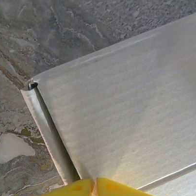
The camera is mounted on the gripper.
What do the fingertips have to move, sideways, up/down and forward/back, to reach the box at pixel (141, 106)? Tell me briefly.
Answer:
It's 26 millimetres to the right, 32 millimetres up and 26 millimetres forward.
